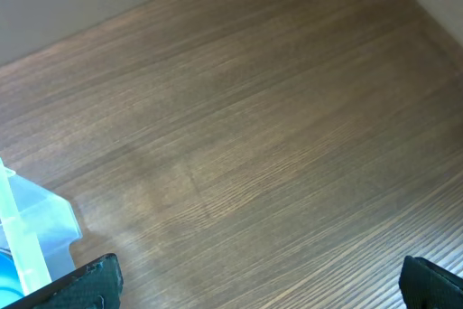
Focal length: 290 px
<question>The container at x=31, y=229 — how far ahead of the fingertips along the approach axis?
[A] 7.8 cm
[B] 13.9 cm</question>
<answer>[B]</answer>
<question>Tell me the sideways offset of the container at x=31, y=229 relative to the end effector.
[A] right 21.4 cm
[B] left 21.4 cm</question>
<answer>[B]</answer>
